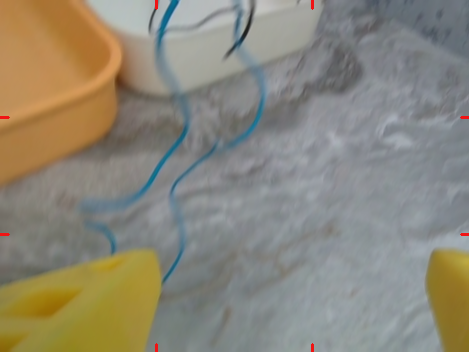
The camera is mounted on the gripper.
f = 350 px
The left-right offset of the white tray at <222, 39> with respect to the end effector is 6.4 cm to the left.
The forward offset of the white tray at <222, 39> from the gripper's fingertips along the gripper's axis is 25.5 cm.
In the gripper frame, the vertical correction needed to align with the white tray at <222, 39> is 1.5 cm up.
